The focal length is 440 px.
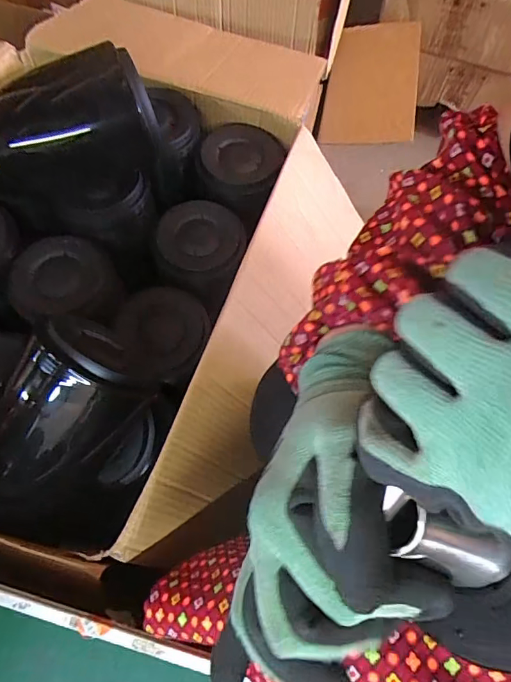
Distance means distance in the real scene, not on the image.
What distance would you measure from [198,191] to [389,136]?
75.7cm

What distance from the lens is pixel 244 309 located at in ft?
1.731

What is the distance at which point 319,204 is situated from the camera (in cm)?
64.3

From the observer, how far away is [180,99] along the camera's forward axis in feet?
2.055

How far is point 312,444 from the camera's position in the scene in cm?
18.8

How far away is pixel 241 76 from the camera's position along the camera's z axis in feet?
2.676

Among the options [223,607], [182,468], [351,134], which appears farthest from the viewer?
[351,134]

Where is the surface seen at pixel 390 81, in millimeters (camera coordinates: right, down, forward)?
(334, -643, 1096)

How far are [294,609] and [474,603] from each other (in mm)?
81

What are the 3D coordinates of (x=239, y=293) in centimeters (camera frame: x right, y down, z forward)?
(-1.9, -5.6, 51.8)

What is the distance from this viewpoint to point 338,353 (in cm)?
23.6

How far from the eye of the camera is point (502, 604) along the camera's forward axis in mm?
187

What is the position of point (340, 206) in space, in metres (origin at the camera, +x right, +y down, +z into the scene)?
(0.132, -0.209, 0.686)

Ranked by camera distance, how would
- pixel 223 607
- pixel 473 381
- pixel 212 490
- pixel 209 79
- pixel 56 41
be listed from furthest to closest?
pixel 209 79
pixel 56 41
pixel 212 490
pixel 223 607
pixel 473 381

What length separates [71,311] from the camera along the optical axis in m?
0.525

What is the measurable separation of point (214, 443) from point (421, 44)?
138.8cm

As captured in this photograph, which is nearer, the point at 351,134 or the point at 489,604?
the point at 489,604

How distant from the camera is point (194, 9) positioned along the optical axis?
0.884 m

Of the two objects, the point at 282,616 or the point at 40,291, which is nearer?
the point at 282,616

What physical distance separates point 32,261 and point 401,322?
0.502 meters

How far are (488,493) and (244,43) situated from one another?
0.831 metres

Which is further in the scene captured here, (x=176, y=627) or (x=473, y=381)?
(x=176, y=627)

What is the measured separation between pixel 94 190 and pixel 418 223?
436 mm
